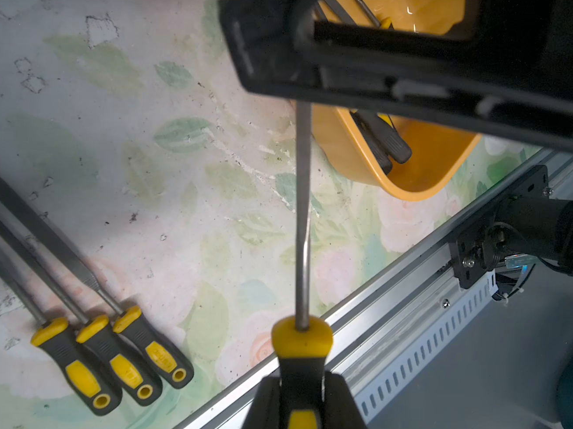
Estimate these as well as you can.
Prompt: What is the maximum extent of the black-and-yellow handle located at (89,380)?
Response: 6.0cm.

Prompt: Looking at this photo, what's the depth of the black-and-yellow handle located at (89,380)?
Response: 16.4cm.

